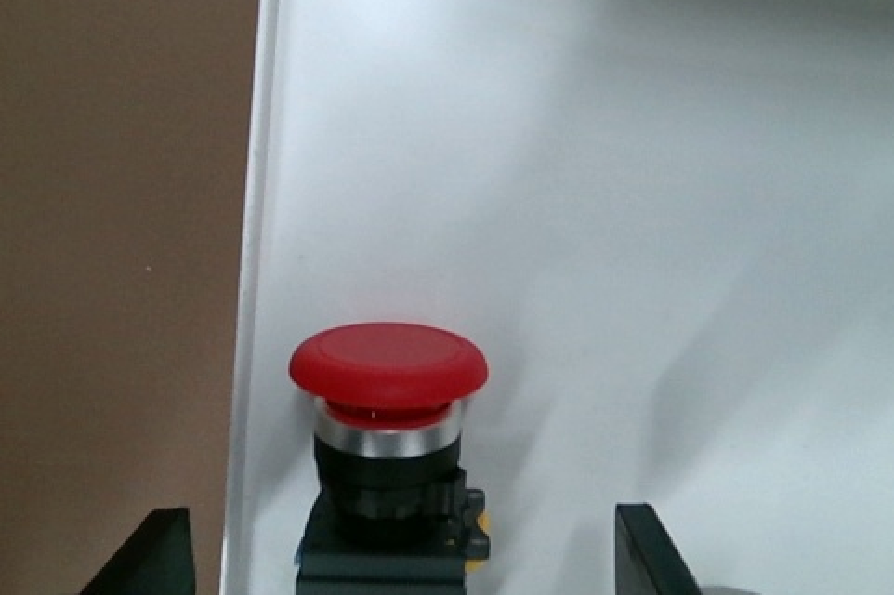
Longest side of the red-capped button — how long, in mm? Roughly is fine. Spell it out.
thirty-nine millimetres
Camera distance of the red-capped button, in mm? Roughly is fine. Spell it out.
one hundred thirty-nine millimetres
